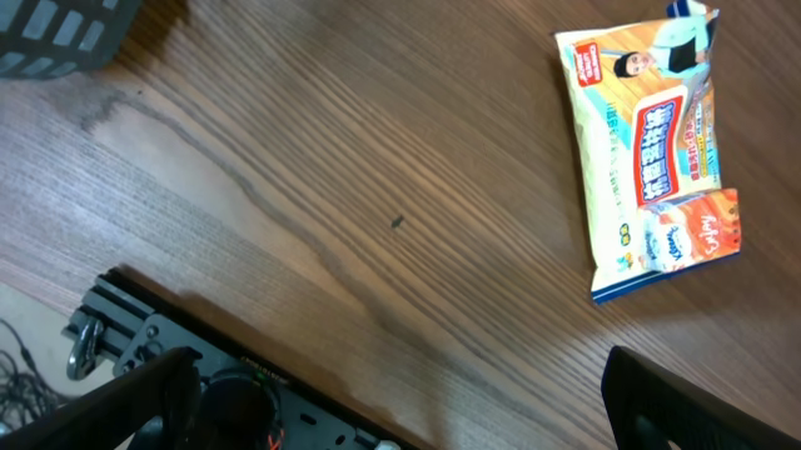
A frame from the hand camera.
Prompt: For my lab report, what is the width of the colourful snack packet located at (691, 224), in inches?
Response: 2.1 inches

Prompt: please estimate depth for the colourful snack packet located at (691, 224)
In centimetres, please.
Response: 31.5 centimetres

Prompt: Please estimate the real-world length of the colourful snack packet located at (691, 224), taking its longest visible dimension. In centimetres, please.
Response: 7.4 centimetres

